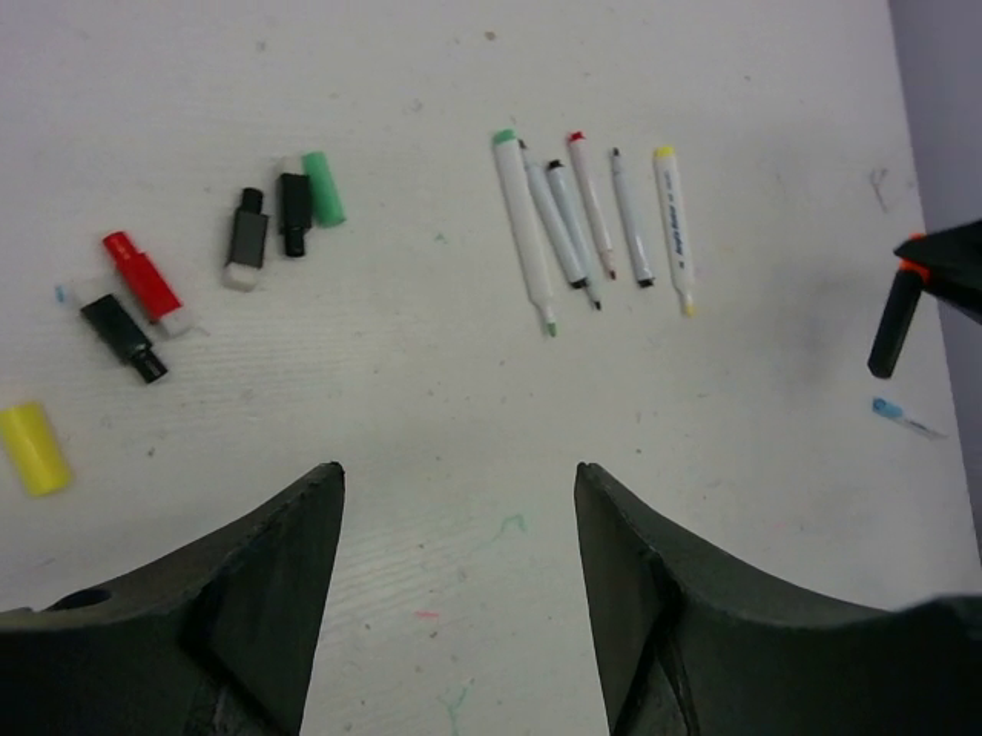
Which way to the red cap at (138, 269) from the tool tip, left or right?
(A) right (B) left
B
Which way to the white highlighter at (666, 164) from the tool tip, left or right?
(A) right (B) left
A
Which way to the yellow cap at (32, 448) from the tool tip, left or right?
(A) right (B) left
B
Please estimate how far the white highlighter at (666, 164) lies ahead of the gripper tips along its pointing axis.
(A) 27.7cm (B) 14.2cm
A
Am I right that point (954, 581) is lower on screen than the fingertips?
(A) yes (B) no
A
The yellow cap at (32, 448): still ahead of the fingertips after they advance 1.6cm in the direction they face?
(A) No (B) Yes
B
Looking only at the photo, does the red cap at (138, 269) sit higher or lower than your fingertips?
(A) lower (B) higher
B
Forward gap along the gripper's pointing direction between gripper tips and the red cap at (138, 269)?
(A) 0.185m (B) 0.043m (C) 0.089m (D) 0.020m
C
